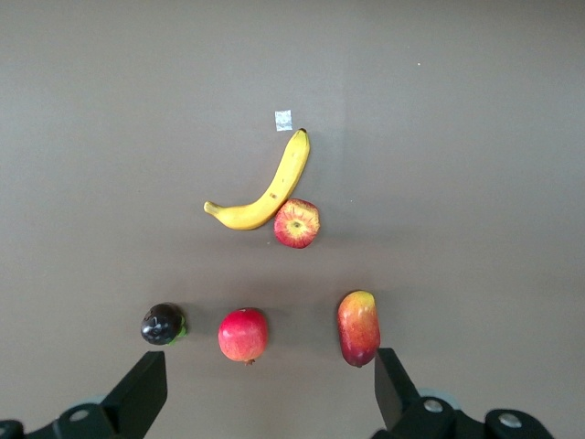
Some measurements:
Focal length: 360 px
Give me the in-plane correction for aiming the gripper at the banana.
Shift 2.4 inches to the left and 1.6 inches up.
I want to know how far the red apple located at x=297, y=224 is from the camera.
About 19.6 inches from the camera.
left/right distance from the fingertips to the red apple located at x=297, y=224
0.5 inches to the right.
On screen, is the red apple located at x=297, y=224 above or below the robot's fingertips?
In the image, the red apple located at x=297, y=224 is above the robot's fingertips.
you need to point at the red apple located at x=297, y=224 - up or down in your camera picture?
The gripper should go up.
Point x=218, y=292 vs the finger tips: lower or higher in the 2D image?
Point x=218, y=292 is higher in the 2D image.
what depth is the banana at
Estimated at 20.7 inches.
